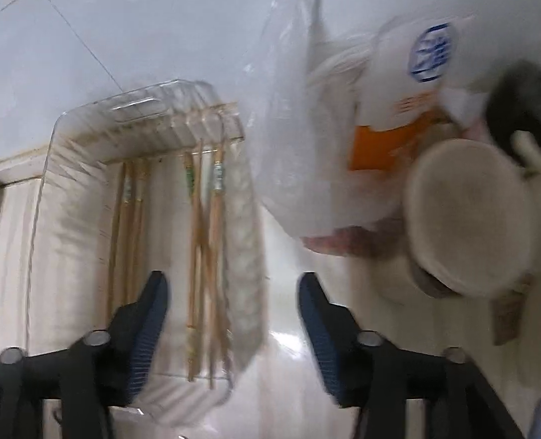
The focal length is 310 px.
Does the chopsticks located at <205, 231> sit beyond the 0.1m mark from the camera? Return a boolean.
true

